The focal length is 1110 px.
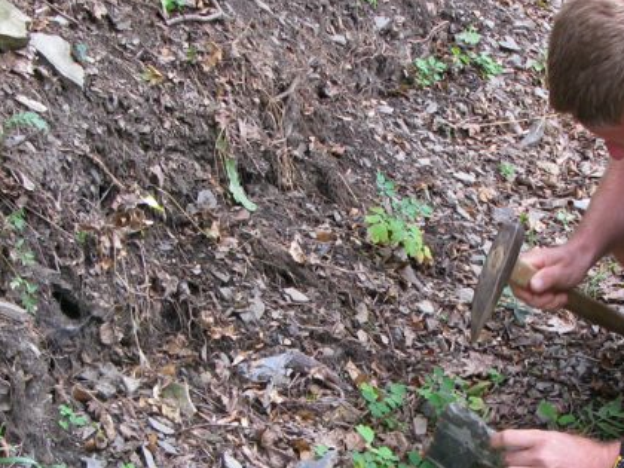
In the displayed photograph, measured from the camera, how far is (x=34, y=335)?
346cm

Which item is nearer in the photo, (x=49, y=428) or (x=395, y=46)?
(x=49, y=428)

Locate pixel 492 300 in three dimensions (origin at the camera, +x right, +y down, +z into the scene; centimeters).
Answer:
(60, 22, 363)

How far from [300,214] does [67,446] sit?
134cm

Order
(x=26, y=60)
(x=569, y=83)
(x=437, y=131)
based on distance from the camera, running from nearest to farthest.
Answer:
(x=569, y=83)
(x=26, y=60)
(x=437, y=131)

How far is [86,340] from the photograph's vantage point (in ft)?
11.9

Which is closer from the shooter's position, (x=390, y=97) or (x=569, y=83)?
(x=569, y=83)

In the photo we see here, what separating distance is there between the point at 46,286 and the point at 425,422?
1318 mm

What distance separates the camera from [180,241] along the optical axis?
397 cm

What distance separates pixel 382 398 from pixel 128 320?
2.93ft

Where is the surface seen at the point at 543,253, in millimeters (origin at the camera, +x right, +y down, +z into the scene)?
(762, 62, 3618)

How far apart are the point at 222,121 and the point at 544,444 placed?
1.81 meters

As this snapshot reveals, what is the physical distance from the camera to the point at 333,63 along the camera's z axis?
4880mm

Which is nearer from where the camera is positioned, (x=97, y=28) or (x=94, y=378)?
(x=94, y=378)

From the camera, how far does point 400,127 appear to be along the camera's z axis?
193 inches

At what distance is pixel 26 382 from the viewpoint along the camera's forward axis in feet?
11.1

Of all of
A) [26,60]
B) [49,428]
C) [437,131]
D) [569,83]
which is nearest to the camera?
[569,83]

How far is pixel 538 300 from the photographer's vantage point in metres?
3.62

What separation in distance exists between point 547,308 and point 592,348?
1.81 ft

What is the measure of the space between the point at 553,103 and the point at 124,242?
5.32 feet

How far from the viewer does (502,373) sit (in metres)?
4.00

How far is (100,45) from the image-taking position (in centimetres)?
421

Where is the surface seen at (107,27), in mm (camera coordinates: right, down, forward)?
(-753, -765, 4296)
